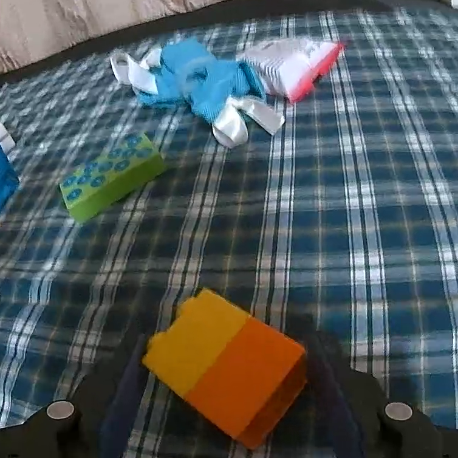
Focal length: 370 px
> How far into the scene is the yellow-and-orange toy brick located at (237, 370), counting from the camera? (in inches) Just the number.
4
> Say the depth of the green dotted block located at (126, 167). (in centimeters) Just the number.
20
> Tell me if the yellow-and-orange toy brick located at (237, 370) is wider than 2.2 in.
no
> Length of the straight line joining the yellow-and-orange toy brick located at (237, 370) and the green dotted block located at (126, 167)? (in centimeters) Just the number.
14
